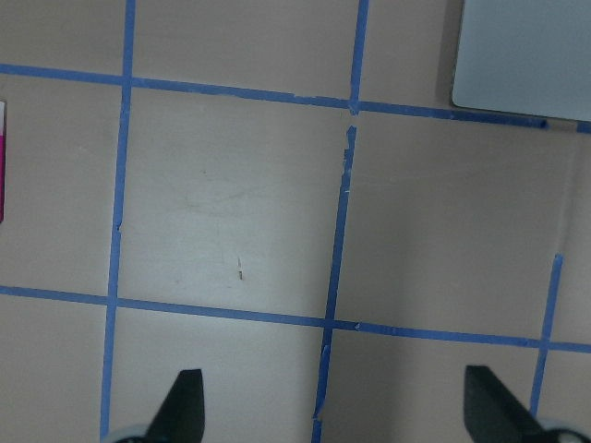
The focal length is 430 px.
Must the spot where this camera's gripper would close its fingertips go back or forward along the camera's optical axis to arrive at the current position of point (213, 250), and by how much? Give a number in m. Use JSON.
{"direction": "forward", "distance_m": 0.309}

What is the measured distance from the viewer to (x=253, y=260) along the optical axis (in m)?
0.470

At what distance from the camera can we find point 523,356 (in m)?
0.479

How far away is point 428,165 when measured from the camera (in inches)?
18.01

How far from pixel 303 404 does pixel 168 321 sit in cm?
17.9

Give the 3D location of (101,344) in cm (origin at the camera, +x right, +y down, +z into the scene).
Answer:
(-22.1, 13.7, 48.1)

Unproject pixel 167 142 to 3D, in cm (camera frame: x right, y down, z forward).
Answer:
(-13.9, -8.6, 45.7)

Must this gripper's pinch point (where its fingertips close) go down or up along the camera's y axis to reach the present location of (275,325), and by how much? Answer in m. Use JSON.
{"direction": "down", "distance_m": 0.056}

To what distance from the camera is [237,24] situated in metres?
0.443

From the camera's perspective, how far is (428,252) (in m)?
0.467

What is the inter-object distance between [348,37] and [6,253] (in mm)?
437

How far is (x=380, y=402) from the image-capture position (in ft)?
1.594

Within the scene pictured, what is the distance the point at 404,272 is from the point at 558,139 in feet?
0.705

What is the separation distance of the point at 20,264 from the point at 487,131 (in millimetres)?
526

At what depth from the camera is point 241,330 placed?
0.478 m

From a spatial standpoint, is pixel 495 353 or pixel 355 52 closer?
pixel 355 52

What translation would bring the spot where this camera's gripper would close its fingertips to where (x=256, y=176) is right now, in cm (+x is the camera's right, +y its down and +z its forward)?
(-5.7, -10.7, 30.0)

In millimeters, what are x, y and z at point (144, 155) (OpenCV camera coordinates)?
(-164, -73, 458)

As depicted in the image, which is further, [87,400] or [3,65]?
[87,400]

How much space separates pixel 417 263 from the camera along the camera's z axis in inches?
18.46

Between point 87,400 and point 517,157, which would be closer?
point 517,157

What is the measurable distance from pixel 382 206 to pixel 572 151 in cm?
20.8

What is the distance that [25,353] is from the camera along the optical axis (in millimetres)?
483

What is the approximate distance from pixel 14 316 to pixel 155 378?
173 millimetres

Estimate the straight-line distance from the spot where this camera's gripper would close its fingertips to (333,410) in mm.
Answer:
363
